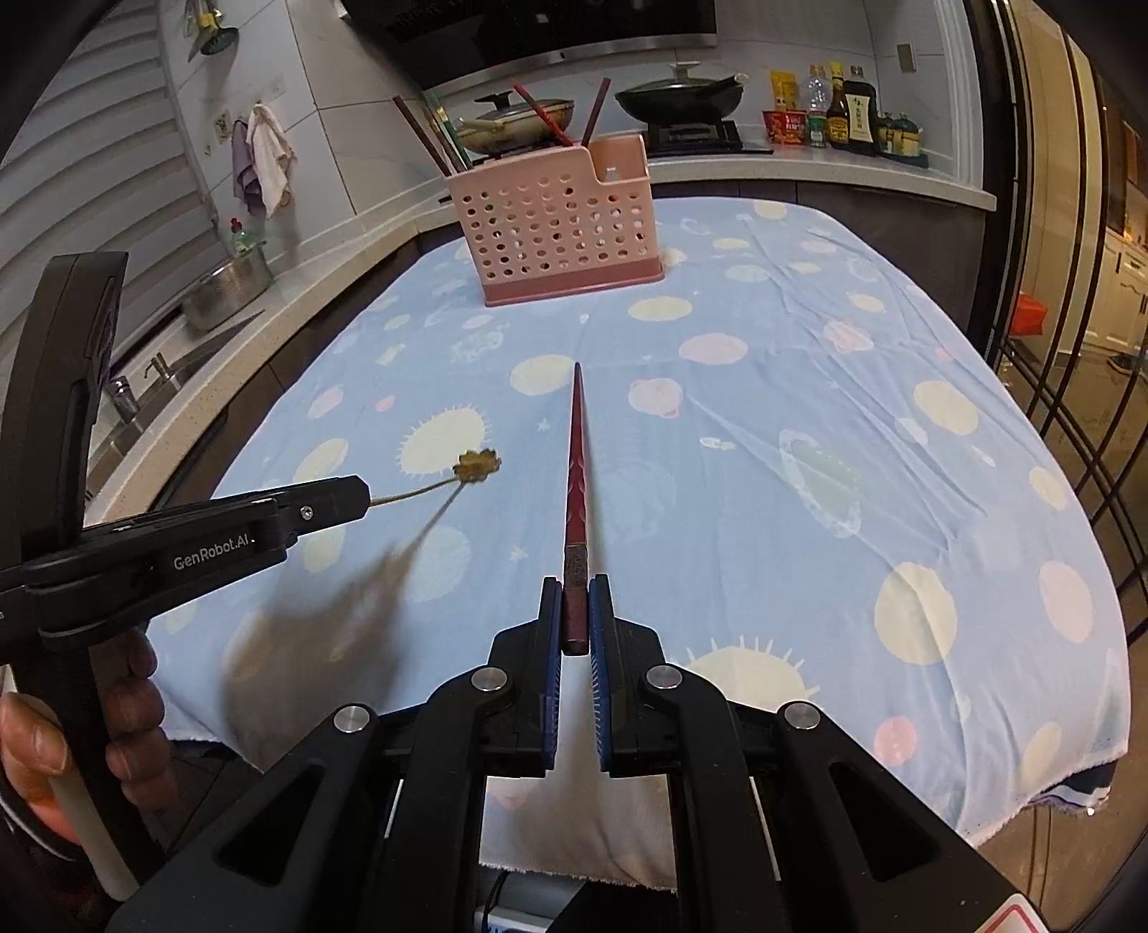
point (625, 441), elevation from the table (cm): 0.0
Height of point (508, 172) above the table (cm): 13.1
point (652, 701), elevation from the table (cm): 8.7
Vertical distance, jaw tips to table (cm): 4.8
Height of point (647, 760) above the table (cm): 9.0
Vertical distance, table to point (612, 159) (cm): 11.9
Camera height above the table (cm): 16.5
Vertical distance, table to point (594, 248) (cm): 4.0
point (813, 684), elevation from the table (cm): 0.0
